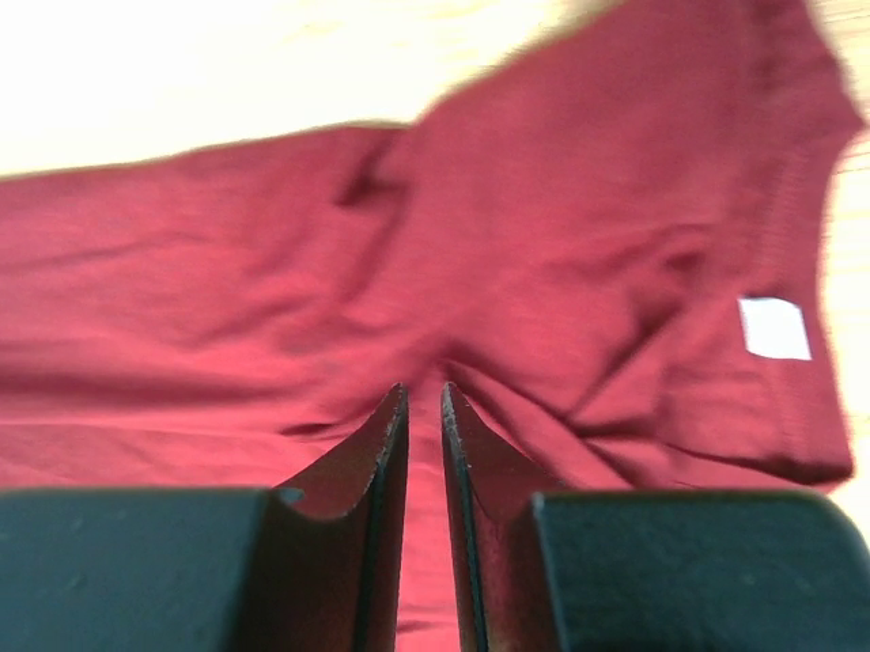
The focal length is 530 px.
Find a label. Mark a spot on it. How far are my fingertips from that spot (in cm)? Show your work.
Where the fingertips would meet: at (425, 395), depth ~ 14.9 cm
Label: at (774, 328), depth ~ 21.8 cm
Ahead = object depth - fingertip depth = 21.8 - 14.9 = 6.9 cm
Right of the fingertips ~ 14.5 cm
Down from the fingertips ~ -1.8 cm
Total distance = sqrt(ahead**2 + right**2 + down**2) = sqrt(6.9**2 + 14.5**2 + (-1.8)**2) = 16.2 cm
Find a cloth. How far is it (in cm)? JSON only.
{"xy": [544, 245], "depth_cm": 21.0}
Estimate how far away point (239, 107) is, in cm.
20.5
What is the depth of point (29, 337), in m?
0.27
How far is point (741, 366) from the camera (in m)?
0.23
